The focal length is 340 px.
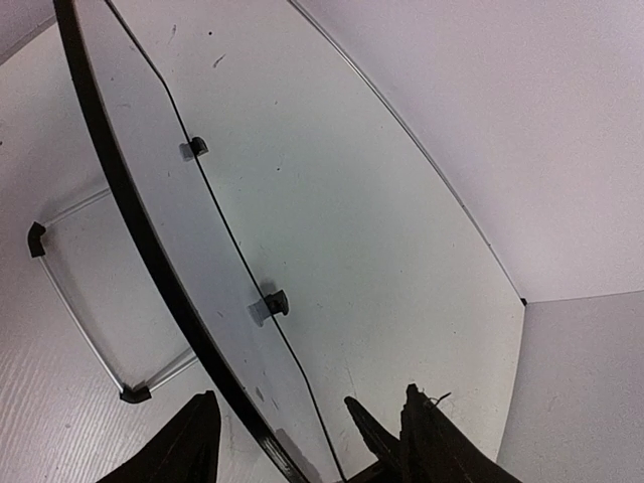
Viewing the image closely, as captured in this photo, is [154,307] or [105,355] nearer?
[105,355]

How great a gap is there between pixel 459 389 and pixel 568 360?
1.417ft

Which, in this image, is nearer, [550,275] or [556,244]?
[556,244]

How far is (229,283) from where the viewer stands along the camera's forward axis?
30.6 centimetres

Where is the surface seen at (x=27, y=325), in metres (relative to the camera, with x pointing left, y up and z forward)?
(0.212, -0.067, 0.187)

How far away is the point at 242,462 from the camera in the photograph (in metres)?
0.274

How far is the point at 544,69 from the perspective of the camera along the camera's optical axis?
0.386 metres

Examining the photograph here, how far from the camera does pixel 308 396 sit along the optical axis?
33.7 centimetres

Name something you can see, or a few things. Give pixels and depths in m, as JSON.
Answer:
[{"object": "whiteboard", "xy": [333, 252], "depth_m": 0.395}]

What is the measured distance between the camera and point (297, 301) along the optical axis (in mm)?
350

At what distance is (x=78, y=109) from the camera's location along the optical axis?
23.4 centimetres

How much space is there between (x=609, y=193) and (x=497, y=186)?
0.235m

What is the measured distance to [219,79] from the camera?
332mm

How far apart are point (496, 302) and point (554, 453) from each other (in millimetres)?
426

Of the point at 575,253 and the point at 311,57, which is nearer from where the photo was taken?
the point at 311,57

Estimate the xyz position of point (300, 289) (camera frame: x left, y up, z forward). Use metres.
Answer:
(0.014, -0.056, 0.355)

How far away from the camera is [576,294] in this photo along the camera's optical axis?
2.453ft

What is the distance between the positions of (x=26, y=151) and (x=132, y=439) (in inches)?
9.75
